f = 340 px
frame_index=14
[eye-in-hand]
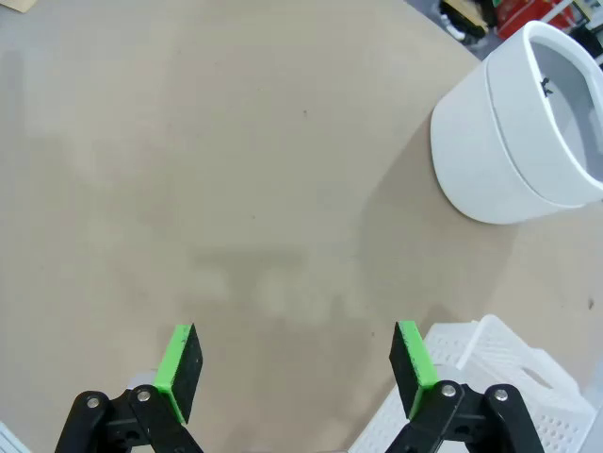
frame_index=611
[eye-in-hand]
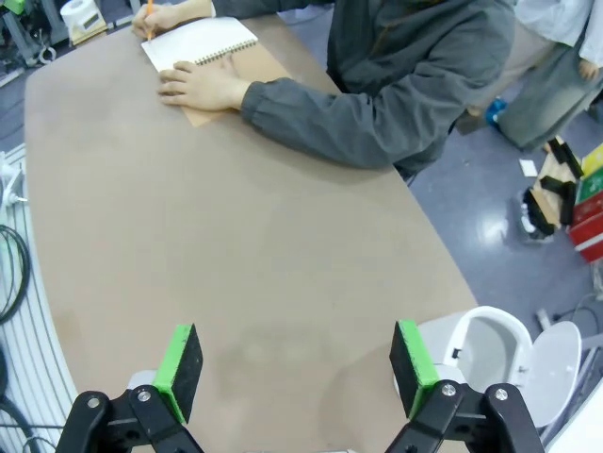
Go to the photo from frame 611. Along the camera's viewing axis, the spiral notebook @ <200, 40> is 60.4 cm out.
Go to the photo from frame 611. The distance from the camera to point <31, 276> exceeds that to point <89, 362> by 15.6 cm.
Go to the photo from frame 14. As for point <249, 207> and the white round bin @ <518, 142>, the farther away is point <249, 207>.
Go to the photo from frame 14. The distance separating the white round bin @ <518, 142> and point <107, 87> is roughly 32.1 cm.
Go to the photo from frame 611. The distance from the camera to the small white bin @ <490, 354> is 40.1 cm.
